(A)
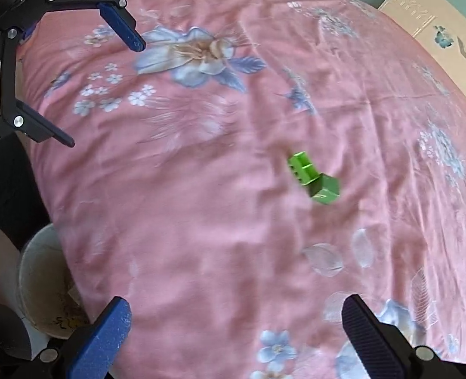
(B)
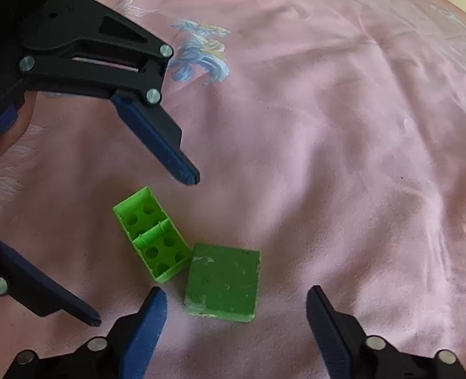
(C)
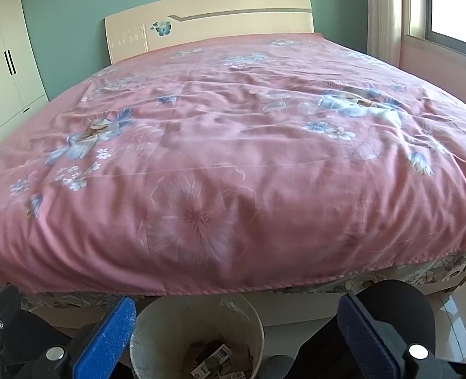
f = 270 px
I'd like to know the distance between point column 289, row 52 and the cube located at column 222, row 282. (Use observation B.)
21.3 centimetres

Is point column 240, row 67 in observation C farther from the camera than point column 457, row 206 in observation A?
yep

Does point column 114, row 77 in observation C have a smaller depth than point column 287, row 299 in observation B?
nope

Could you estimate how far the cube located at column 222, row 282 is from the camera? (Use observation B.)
10.4 centimetres

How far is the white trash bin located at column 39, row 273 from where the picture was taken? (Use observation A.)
46.5 centimetres

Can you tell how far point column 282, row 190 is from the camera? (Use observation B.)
15.0 centimetres

